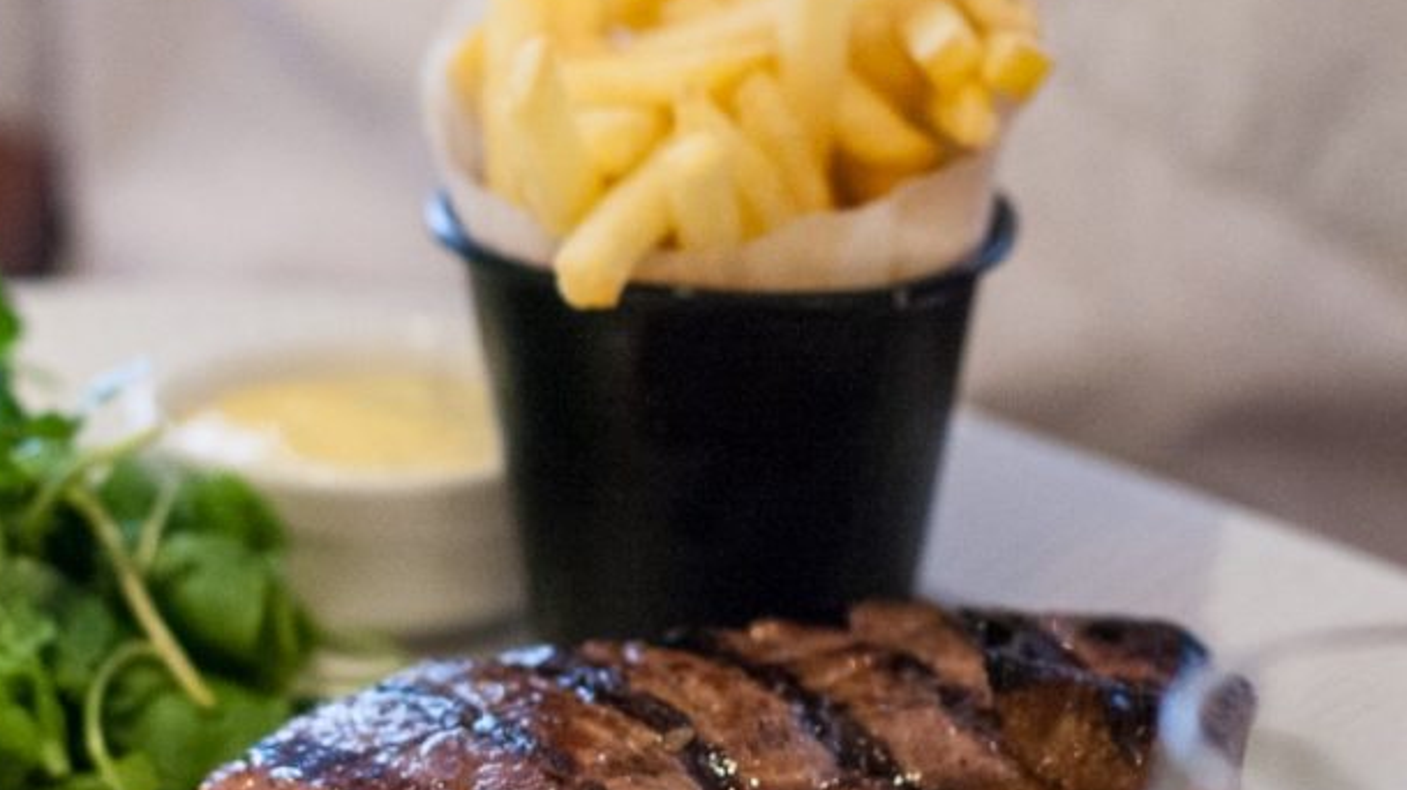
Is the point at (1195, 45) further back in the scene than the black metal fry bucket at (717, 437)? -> yes
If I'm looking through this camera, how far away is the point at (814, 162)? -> 71.2 centimetres
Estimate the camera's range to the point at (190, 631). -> 74.6 centimetres
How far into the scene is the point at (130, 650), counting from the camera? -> 73.5 centimetres
